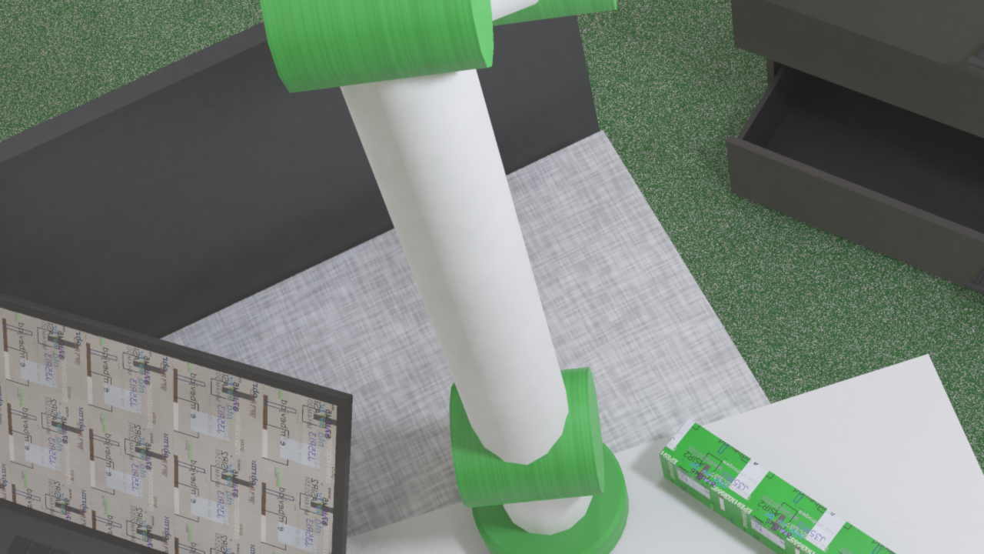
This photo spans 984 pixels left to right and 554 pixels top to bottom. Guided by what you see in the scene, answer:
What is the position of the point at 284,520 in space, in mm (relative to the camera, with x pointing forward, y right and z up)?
(1452, -165, -194)

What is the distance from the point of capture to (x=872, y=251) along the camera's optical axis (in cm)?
257.7

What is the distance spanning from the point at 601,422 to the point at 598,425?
133mm

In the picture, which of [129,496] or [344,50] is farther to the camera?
[129,496]

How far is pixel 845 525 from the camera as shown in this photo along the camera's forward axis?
1405 mm

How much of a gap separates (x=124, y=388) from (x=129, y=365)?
2.3 cm

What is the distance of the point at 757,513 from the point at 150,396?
48.9cm

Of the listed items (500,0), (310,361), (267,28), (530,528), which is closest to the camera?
(267,28)

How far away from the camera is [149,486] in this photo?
149.6cm

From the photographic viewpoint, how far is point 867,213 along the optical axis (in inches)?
98.06

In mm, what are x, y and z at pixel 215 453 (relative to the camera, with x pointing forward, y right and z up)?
(1453, -220, -141)

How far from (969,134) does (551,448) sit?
1485mm

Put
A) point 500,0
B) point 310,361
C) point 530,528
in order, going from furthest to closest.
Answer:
point 310,361 > point 530,528 > point 500,0

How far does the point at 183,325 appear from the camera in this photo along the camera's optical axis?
1.730 m

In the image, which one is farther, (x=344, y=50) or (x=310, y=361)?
(x=310, y=361)

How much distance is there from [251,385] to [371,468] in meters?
0.181

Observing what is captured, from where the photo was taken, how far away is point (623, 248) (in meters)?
1.619

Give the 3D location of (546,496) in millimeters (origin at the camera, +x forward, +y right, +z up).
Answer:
(1367, 41, -165)

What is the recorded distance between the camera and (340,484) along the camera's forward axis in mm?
1415

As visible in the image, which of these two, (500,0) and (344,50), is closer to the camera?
(344,50)

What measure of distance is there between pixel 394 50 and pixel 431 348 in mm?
708

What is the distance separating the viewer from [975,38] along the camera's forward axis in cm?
192.2

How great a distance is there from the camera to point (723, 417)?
4.989 ft
